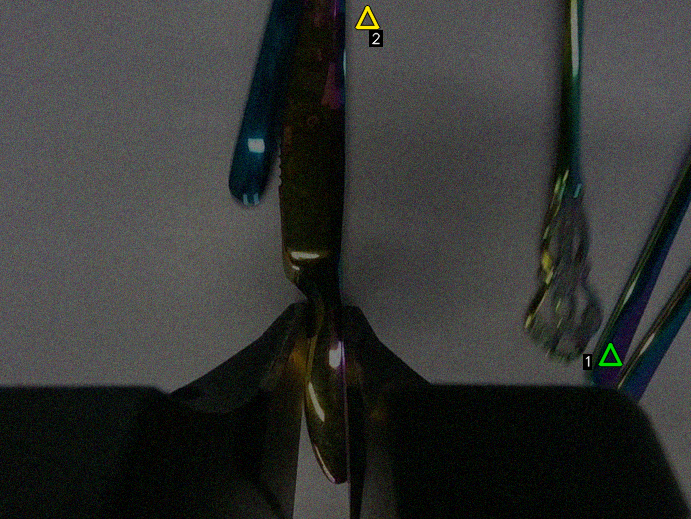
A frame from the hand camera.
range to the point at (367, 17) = 11 centimeters
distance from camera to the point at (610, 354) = 15 centimeters
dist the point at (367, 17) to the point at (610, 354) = 14 centimeters
